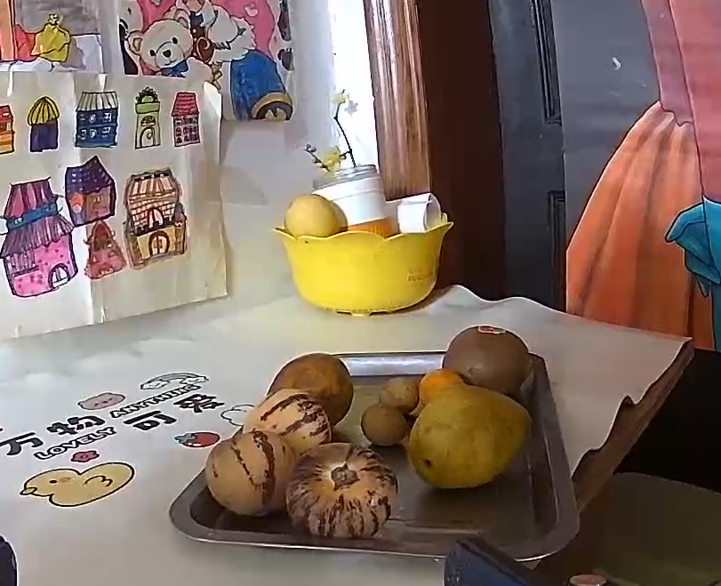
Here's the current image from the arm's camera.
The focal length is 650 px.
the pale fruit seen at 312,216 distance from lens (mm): 708
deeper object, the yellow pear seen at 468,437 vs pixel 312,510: yellow pear seen at 468,437
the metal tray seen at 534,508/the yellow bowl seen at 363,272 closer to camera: metal tray
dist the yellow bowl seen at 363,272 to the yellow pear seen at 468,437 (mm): 389
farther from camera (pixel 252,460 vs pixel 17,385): pixel 17,385
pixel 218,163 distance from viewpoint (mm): 755
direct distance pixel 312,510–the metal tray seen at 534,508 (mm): 121
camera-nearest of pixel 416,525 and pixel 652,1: pixel 416,525
